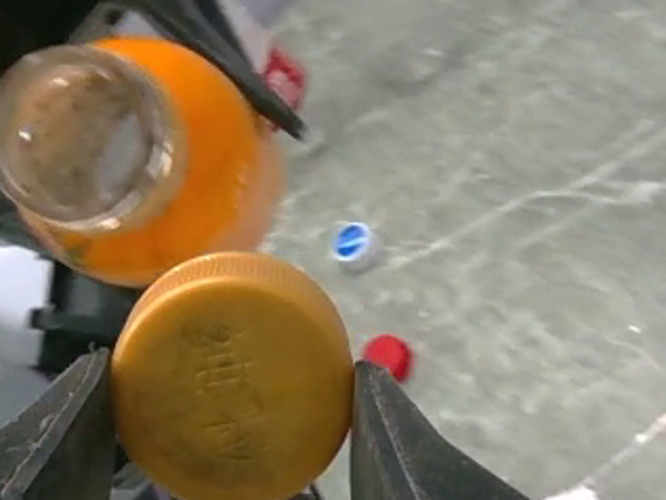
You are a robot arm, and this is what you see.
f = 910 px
For this image, is the camera closer to point (x=95, y=446) or not, when compared with point (x=188, y=322)? Format: JSON -> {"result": true}
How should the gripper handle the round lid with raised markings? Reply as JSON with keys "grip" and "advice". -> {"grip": "opposite sides of the rim", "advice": "Hold with steady, moderate force and keep it level so it doesn't slip or tilt."}
From the camera, how far is point (x=251, y=360)? Give it in millimetres. Format: JSON -> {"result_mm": 138}
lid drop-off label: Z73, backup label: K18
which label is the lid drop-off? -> Z73
So how far away from us is the orange cap located at (x=230, y=377) in this picture? Give it in millimetres. Format: JSON -> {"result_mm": 139}
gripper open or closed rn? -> Closed on a lid
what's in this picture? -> A gripper's jaws are around a yellow-orange lid, next to an open bottle of orange contents, with a small blue-and-white item and a red cap-like item on a grey veined surface.
